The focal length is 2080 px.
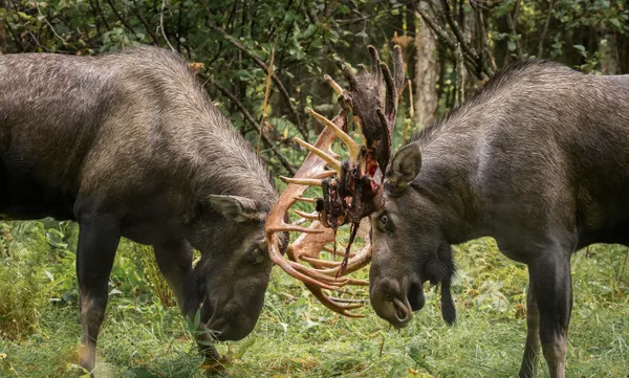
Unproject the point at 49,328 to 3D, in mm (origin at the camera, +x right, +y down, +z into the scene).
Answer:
(-1927, 1015, 15133)

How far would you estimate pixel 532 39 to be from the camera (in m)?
28.3

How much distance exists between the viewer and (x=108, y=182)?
12.8m

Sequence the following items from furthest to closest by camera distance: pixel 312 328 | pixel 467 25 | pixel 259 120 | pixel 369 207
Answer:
pixel 467 25, pixel 259 120, pixel 312 328, pixel 369 207

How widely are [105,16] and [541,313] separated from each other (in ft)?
26.4

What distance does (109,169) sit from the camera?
12.8 m

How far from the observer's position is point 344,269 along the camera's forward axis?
39.6 ft

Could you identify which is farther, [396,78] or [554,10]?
[554,10]

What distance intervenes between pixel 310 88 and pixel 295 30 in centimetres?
1275

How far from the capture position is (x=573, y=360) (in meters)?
13.6

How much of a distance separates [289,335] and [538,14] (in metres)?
11.7

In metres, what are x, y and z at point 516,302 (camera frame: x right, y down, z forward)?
(1.64, 0.92, 16.92)

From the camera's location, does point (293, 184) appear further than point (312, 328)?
No

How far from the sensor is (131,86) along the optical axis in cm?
1335

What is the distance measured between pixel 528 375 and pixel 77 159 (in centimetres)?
317

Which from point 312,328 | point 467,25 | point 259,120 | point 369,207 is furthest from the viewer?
point 467,25

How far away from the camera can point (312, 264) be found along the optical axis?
12703 mm

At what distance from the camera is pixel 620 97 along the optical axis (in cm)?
1245

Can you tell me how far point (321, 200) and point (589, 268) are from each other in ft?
21.6

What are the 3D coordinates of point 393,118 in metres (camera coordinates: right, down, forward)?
(0.46, -0.40, 11.98)

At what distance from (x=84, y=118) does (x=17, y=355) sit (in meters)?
1.60

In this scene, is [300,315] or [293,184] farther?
[300,315]

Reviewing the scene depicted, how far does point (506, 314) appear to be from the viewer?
16141mm
